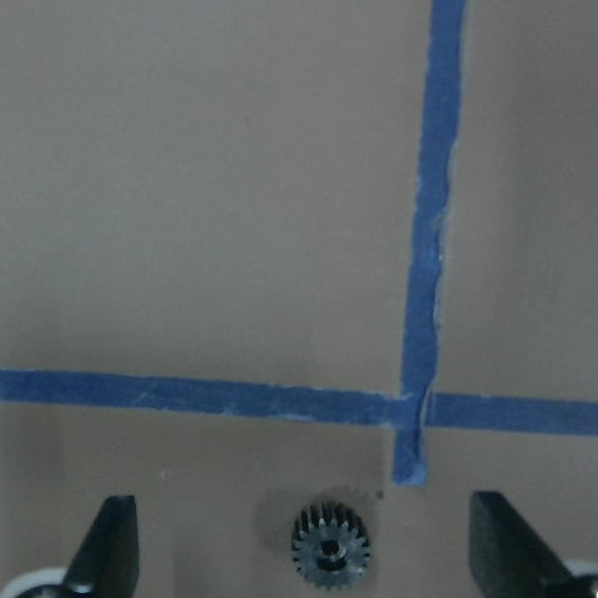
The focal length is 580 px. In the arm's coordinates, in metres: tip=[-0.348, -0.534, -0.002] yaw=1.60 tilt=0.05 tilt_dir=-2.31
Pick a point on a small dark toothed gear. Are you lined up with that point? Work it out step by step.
Small dark toothed gear: pixel (330, 545)
Spot straight below the gripper: (298, 494)
Offset right in the image ≈ 0.009 m
Offset up in the image ≈ -0.013 m
Image right, in the arm's axes = (cos(yaw), sin(yaw)) = (cos(1.60), sin(1.60)) = (-0.029, 1.000)
Image up, in the arm's axes = (-sin(yaw), cos(yaw)) = (-1.000, -0.029)
Move = offset right × image right + offset up × image up = 0.009 × (-0.029, 1.000) + (-0.013) × (-1.000, -0.029) = (0.013, 0.009) m
Target = tip + move = (-0.348, -0.534) + (0.013, 0.009) = (-0.335, -0.525) m
Length of the move = √(0.013² + 0.009²) = 0.016 m
Lined up (within 0.02 m)? 0.016 < 0.02, so yes
